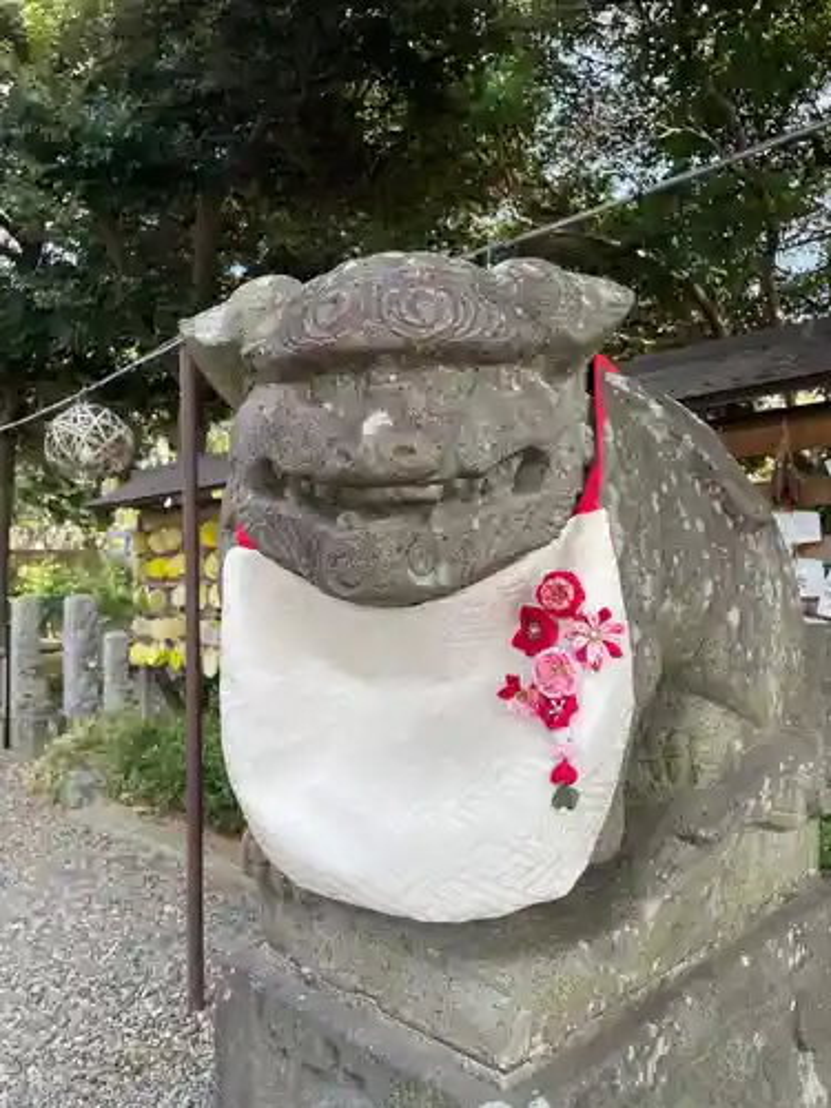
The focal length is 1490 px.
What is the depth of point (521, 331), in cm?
144.1
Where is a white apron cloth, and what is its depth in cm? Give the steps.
Location: (431, 727)
Edge pixels: (236, 785), (630, 665)
Size in pixels = √((630 - 236)² + (785 - 665)²) = 412 px
Actual size ≈ 42.9 cm
Depth = focal length × actual size / size in pixels = 1490 × 42.9 / 412 = 155.1 cm
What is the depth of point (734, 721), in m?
1.842
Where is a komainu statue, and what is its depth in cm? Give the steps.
Location: (497, 645)
Edge pixels: (384, 260), (597, 1011)
Size in pixels = √((597 - 384)² + (1011 - 260)²) = 781 px
Actual size ≈ 81.6 cm
Depth = focal length × actual size / size in pixels = 1490 × 81.6 / 781 = 155.7 cm
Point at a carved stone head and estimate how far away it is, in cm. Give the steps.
Location: (411, 422)
Edge pixels: (229, 510), (628, 306)
Size in pixels = √((628 - 229)² + (510 - 306)²) = 448 px
Actual size ≈ 42.9 cm
Depth = focal length × actual size / size in pixels = 1490 × 42.9 / 448 = 142.7 cm
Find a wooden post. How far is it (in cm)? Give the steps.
Location: (193, 668)
Edge pixels: (187, 355), (200, 1007)
Size in pixels = √((200 - 187)² + (1007 - 355)²) = 652 px
Actual size ≈ 115.5 cm
Depth = focal length × actual size / size in pixels = 1490 × 115.5 / 652 = 263.9 cm
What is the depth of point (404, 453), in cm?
138.0
